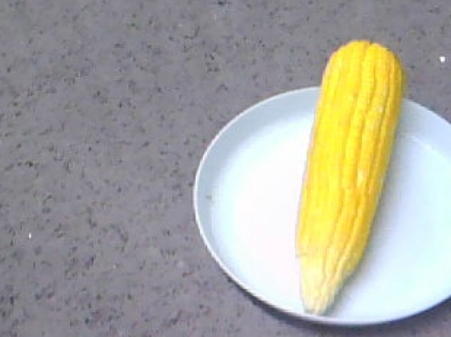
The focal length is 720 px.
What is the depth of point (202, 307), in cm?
40.9
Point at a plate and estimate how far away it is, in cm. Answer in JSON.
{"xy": [432, 235], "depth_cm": 44.1}
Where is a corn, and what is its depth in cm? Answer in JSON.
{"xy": [358, 111], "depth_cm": 42.4}
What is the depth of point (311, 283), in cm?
39.4
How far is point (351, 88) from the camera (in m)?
0.431
